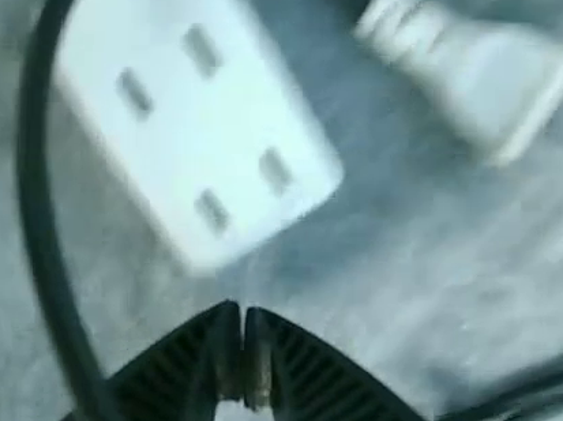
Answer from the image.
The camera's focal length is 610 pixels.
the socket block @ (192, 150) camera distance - 0.107 meters
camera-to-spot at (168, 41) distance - 0.102 meters
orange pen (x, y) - not in the image
